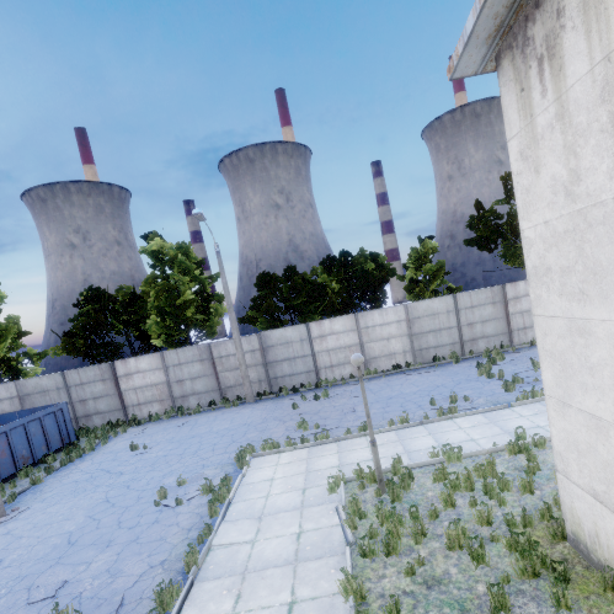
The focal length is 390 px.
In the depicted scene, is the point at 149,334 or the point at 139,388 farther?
the point at 149,334

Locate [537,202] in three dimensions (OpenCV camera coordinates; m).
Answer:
(3.33, -1.48, 5.60)

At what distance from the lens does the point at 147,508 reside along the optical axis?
439 inches

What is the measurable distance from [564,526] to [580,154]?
5.85 metres

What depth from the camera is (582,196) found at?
463cm

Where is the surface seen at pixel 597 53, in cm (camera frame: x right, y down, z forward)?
(302, -261, 411)

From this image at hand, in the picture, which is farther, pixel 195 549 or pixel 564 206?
pixel 195 549

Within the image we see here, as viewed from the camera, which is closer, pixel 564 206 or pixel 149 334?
pixel 564 206

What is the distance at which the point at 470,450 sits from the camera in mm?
10002

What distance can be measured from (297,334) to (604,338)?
19.0 meters

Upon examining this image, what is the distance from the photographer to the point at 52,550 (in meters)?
9.92

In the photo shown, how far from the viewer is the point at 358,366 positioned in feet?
29.7

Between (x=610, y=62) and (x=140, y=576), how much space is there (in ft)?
36.3

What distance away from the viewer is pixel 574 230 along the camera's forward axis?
4.87 metres

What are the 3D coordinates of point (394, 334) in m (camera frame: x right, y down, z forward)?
(5.19, 1.69, 22.80)

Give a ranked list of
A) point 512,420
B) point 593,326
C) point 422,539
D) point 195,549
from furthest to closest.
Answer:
1. point 512,420
2. point 195,549
3. point 422,539
4. point 593,326

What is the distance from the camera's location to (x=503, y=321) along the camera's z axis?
73.5 feet

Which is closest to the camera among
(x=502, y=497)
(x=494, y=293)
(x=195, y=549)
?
(x=502, y=497)

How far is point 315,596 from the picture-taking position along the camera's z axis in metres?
6.27

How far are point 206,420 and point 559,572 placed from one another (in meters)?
17.5

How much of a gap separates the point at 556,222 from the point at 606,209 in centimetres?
93

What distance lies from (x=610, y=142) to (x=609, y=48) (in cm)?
87

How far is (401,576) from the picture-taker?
6.25 metres
